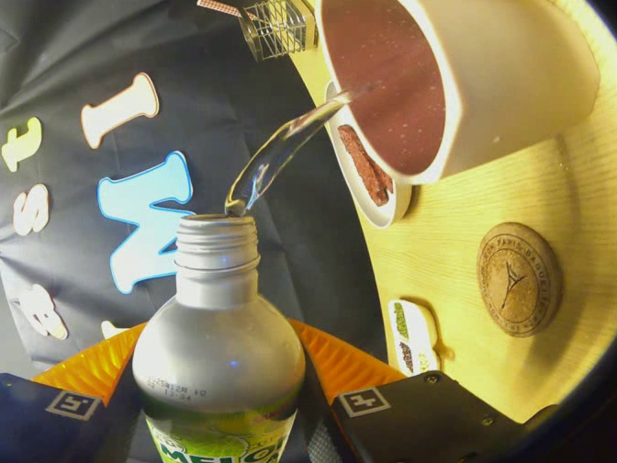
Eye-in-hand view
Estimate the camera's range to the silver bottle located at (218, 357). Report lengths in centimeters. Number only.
8.6

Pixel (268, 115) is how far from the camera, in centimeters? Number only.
66.7

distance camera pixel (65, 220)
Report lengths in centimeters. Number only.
68.3

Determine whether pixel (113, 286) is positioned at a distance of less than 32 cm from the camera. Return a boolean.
False

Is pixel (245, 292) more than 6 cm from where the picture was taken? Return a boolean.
True

